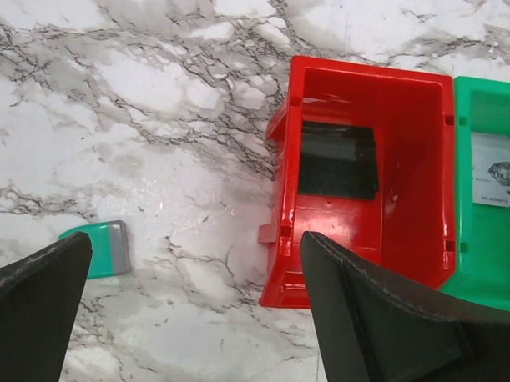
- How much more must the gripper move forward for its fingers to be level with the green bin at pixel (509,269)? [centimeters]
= 6.9
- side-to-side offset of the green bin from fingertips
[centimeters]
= 26.9 to the right
